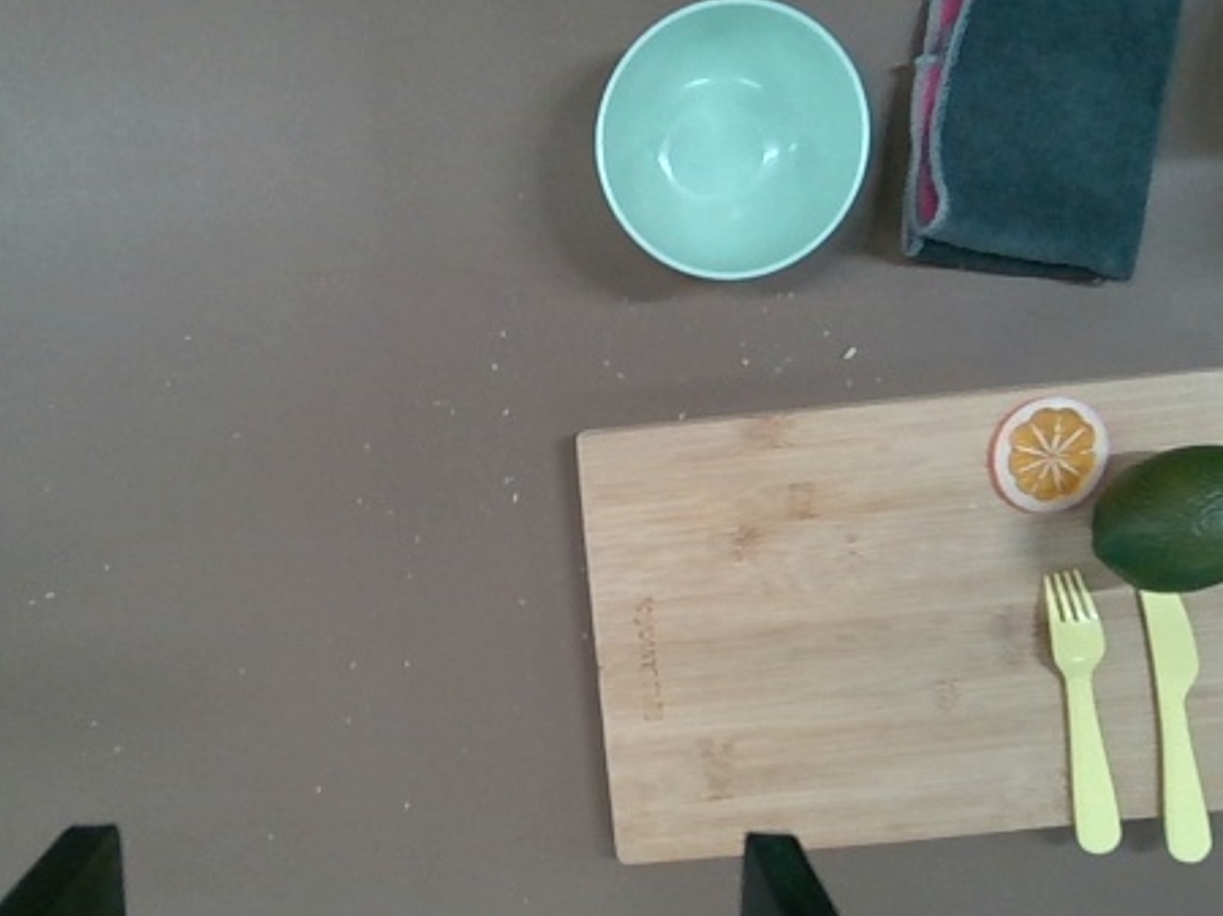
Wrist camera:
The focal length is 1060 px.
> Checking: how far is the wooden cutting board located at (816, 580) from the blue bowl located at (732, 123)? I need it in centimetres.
Approx. 23 cm.
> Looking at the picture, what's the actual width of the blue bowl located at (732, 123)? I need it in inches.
Approx. 5 in.
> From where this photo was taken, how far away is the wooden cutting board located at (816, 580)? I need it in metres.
Approx. 0.54 m.
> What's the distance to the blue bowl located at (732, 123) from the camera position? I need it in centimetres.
Approx. 50 cm.
